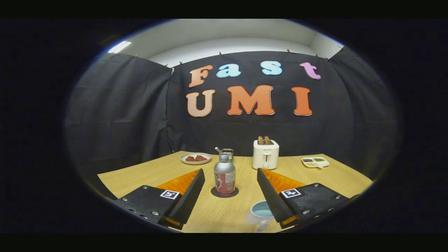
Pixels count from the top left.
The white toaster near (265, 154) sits 51.7 cm from the camera.
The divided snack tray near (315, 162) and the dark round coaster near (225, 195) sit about 57.6 cm from each other.
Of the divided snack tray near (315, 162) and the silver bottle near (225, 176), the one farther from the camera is the divided snack tray.
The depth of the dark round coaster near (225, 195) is 35.6 cm.
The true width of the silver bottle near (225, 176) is 6.8 cm.
